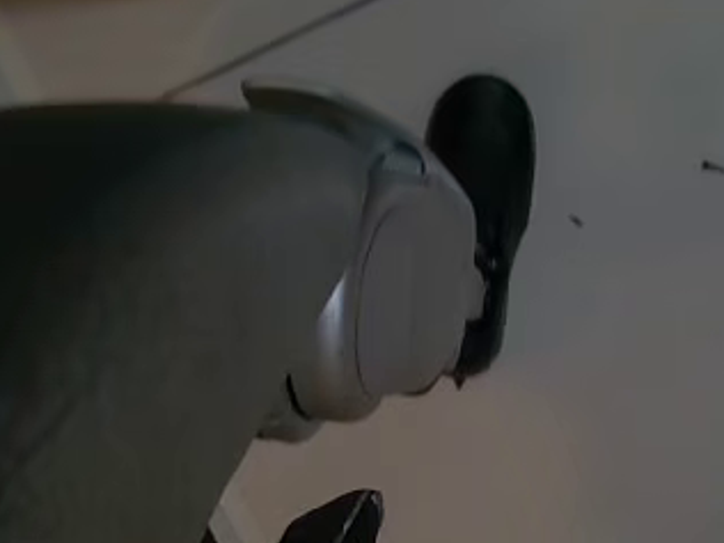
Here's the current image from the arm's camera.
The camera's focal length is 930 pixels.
Query: How far is the point at (289, 429) from where the picture was taken?
Result: That's 25.6 centimeters.
Query: what depth is the point at (660, 127) at
Result: 57.5 centimeters from the camera.
Query: Report the depth value at the point at (651, 186).
Result: It's roughly 58.1 centimeters from the lens.
Query: How far off is the point at (521, 528) from whoever took this picture?
Result: Somewhere near 63.0 centimeters.
Query: How far from the camera would you say the point at (697, 239) is?
Result: Maybe 58.0 centimeters.
Query: Could you work out the distance between the point at (651, 186) and the point at (697, 239)?
Result: Around 4.5 centimeters.
Query: Estimate the distance from the camera to the point at (649, 418).
Result: 60.0 centimeters from the camera.
